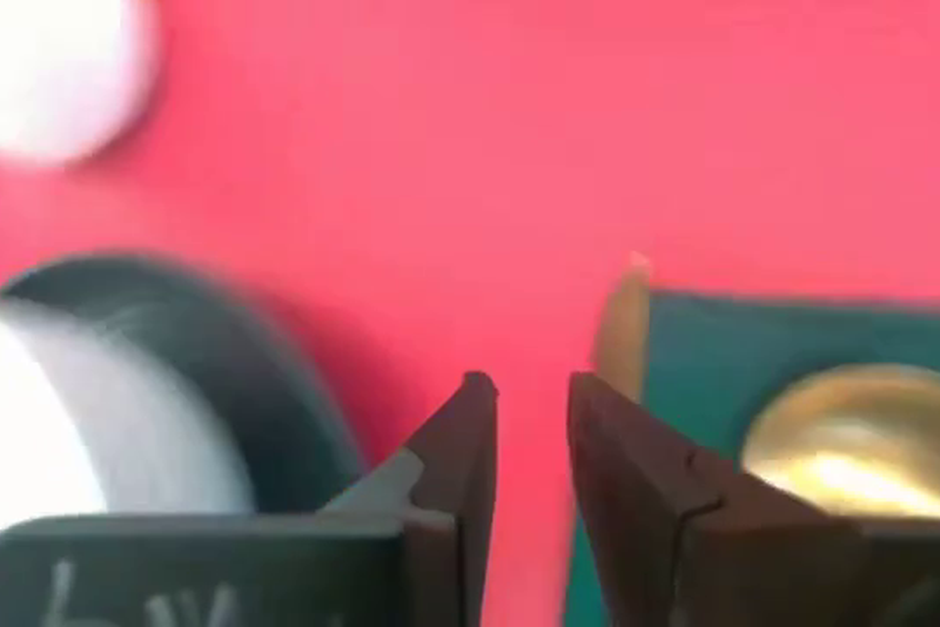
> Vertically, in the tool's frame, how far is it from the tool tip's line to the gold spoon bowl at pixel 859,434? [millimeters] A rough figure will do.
16 down
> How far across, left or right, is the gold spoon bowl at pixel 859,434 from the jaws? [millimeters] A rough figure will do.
76 to the right
